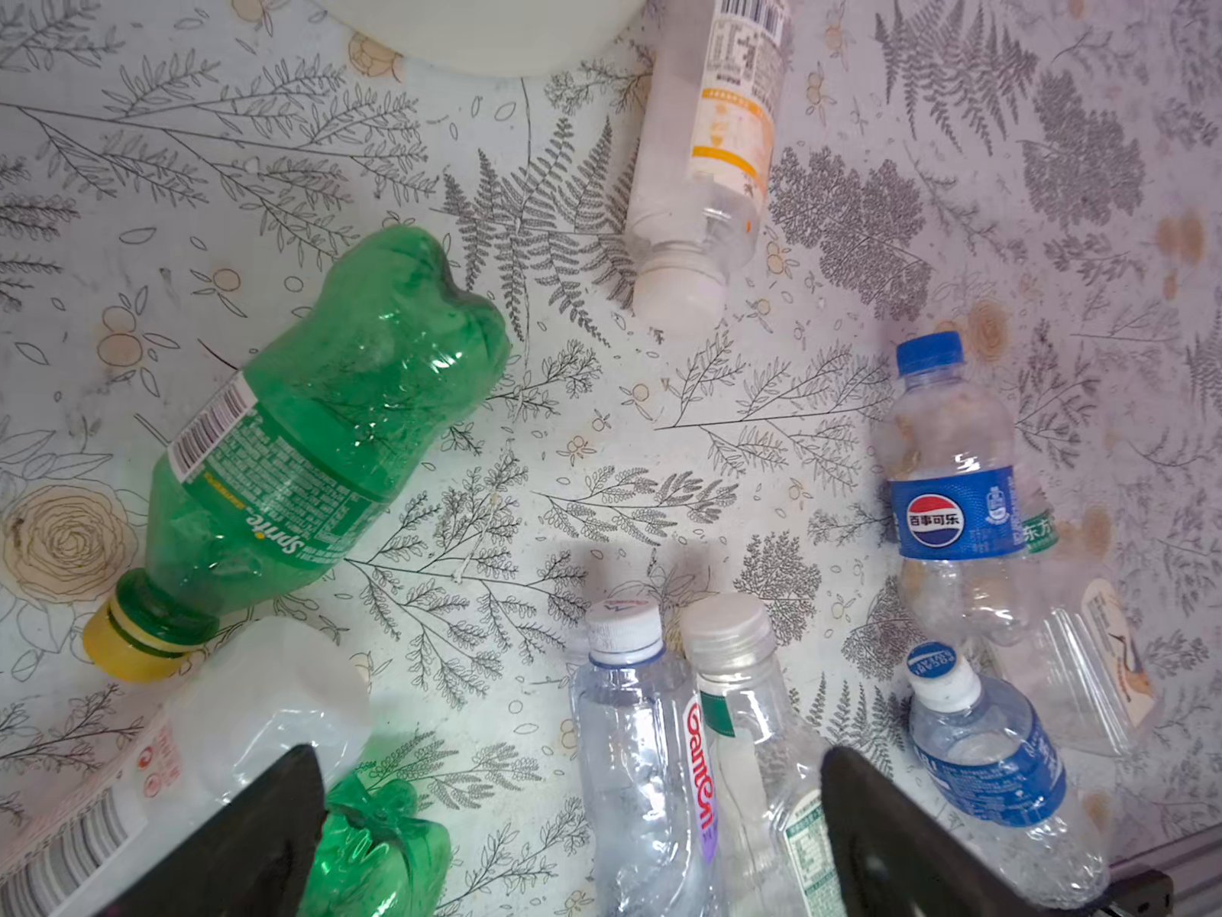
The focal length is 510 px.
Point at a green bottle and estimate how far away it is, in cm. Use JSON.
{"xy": [316, 453], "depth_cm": 14.9}
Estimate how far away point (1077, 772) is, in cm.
38.8
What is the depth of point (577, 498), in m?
0.245
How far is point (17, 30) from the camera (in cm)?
17.3
